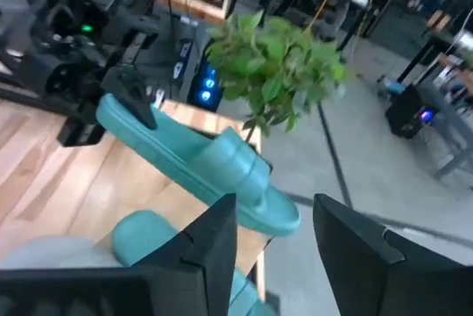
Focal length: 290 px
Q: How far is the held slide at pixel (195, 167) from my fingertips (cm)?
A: 19.6 cm
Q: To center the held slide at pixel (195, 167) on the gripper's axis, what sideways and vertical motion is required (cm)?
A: left 7.1 cm, down 5.8 cm
